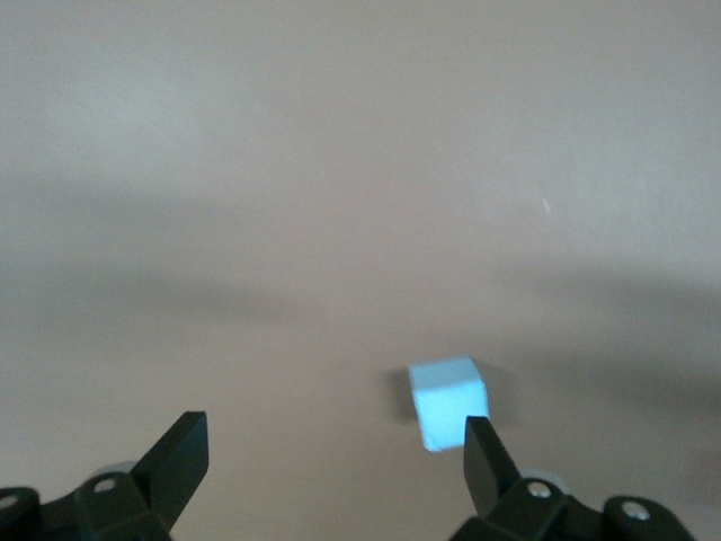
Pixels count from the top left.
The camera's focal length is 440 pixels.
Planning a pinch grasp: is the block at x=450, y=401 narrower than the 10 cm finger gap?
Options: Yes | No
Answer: Yes
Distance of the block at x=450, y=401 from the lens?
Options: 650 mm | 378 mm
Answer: 378 mm
